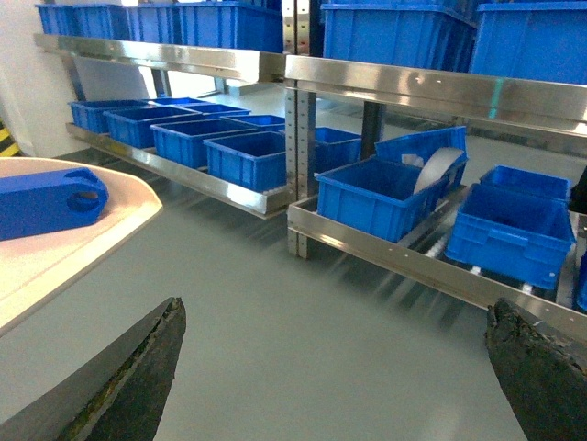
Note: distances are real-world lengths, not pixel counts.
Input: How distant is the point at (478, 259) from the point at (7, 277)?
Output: 45.2in
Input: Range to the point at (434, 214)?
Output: 56.8in
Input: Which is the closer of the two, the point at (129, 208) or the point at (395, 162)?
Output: the point at (129, 208)
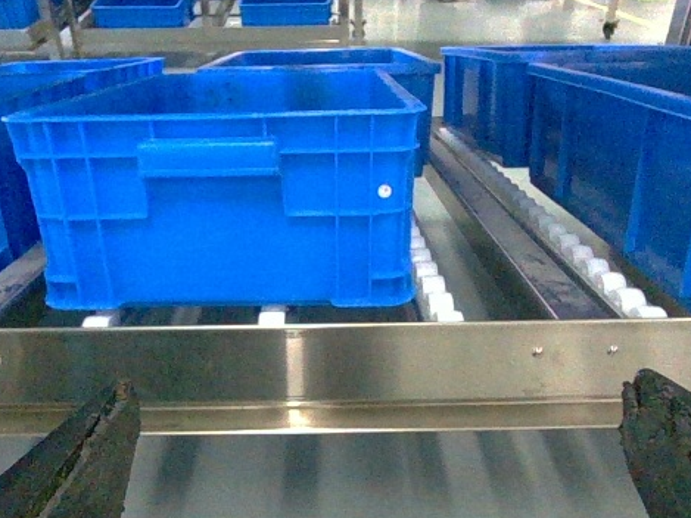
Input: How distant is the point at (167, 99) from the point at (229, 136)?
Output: 16.5in
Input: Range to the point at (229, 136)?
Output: 17.1in
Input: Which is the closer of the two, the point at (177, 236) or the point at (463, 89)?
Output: the point at (177, 236)
